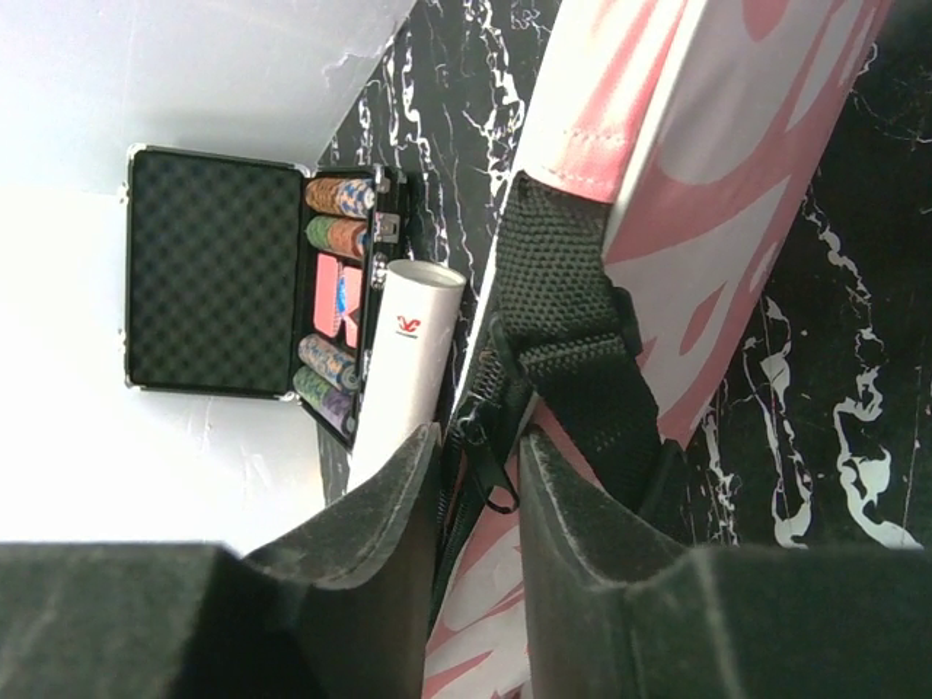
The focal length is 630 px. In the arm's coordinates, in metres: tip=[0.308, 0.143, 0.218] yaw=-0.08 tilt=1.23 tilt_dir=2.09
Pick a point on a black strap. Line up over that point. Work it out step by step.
Black strap: pixel (568, 331)
Going straight down, the gripper lands at: (898, 413)
Offset right in the picture ~ 0.028 m (as if seen from straight overhead; perspective puts the point's pixel left of the landing spot)
Offset up in the picture ~ 0.024 m
Picture right, in the arm's axes = (cos(yaw), sin(yaw)) = (cos(-0.08), sin(-0.08)) = (0.997, -0.080)
Picture up, in the arm's axes = (-sin(yaw), cos(yaw)) = (0.080, 0.997)
Move = offset right * picture right + offset up * picture up = 0.028 * (0.997, -0.080) + 0.024 * (0.080, 0.997) = (0.030, 0.022) m
New position = tip + move = (0.308, 0.143) + (0.030, 0.022) = (0.338, 0.165) m
Distance to move = sqrt(0.030**2 + 0.022**2) = 0.037 m
Lined up already (within 0.02 m)? 0.037 >= 0.02, so no
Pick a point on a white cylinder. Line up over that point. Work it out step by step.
White cylinder: pixel (423, 291)
Going straight down, the gripper lands at: (898, 413)
Offset right in the picture ~ -0.322 m
Offset up in the picture ~ 0.080 m
Picture right, in the arm's axes = (cos(yaw), sin(yaw)) = (cos(-0.08), sin(-0.08)) = (0.997, -0.080)
Picture up, in the arm's axes = (-sin(yaw), cos(yaw)) = (0.080, 0.997)
Move = offset right * picture right + offset up * picture up = -0.322 * (0.997, -0.080) + 0.080 * (0.080, 0.997) = (-0.315, 0.106) m
New position = tip + move = (0.308, 0.143) + (-0.315, 0.106) = (-0.007, 0.249) m
Distance to move = sqrt((-0.315)**2 + 0.106**2) = 0.332 m
Lined up already (within 0.02 m)? 0.332 >= 0.02, so no
